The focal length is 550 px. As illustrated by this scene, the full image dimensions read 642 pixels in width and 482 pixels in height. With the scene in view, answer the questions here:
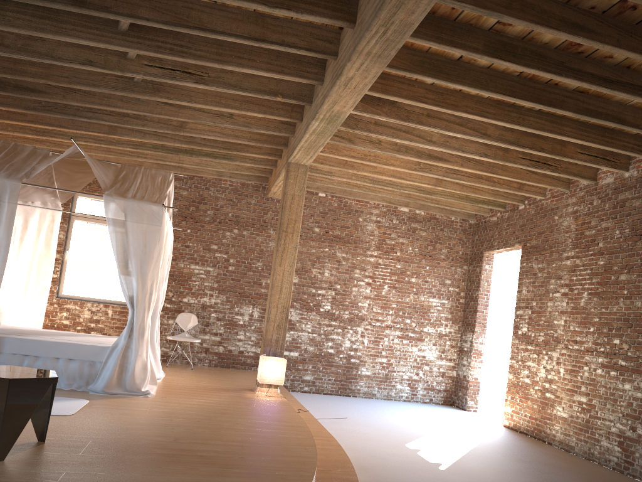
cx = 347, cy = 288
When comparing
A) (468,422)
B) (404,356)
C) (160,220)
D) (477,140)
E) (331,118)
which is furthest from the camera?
(404,356)

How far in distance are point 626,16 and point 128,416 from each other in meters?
5.20

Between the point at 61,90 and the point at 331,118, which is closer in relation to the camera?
the point at 331,118

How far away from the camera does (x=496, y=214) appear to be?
10.2m

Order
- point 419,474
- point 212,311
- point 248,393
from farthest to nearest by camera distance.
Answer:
point 212,311, point 248,393, point 419,474

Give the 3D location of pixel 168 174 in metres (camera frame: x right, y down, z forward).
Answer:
(-2.28, -1.44, 6.99)

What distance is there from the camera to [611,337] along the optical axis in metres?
6.96

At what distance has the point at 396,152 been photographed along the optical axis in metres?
7.51

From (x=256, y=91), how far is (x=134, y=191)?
182cm

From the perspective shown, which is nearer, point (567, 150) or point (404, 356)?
point (567, 150)

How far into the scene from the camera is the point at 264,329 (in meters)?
7.50

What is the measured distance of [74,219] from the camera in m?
9.27

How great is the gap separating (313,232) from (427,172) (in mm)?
2777

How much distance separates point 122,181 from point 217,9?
2.70m

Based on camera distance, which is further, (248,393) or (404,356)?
(404,356)

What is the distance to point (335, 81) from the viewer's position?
15.9ft

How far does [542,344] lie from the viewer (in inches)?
328

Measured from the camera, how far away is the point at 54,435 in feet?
13.0

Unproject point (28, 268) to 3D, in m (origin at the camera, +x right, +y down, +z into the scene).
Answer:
(-4.29, -0.27, 7.41)

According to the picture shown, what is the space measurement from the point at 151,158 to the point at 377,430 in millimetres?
5584

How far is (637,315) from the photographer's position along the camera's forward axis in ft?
21.6

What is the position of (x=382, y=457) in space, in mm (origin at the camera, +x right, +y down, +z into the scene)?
(361, 1777, 5822)

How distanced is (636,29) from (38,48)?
5.34m
